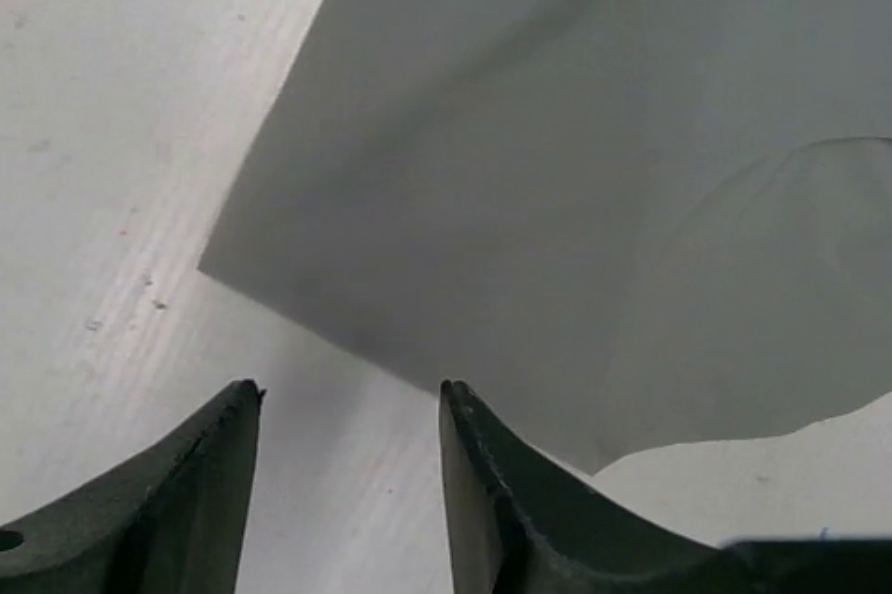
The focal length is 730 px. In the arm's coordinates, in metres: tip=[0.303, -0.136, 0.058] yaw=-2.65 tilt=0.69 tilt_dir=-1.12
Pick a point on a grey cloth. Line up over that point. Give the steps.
Grey cloth: pixel (588, 173)
Spot straight below the gripper: (351, 337)
Gap right in the image ≈ 0.062 m
Gap up in the image ≈ 0.044 m
Image right, in the arm's axes = (cos(yaw), sin(yaw)) = (cos(-2.65), sin(-2.65)) = (-0.882, -0.472)
Image up, in the arm's axes = (-sin(yaw), cos(yaw)) = (0.472, -0.882)
Move = gap right · image right + gap up · image up = 0.062 · (-0.882, -0.472) + 0.044 · (0.472, -0.882) = (-0.034, -0.068) m
Target = tip + move = (0.303, -0.136) + (-0.034, -0.068) = (0.269, -0.204) m
Distance to move = √((-0.034)² + (-0.068)²) = 0.076 m
Lined up already (within 0.02 m)? 0.076 ≥ 0.02, so no
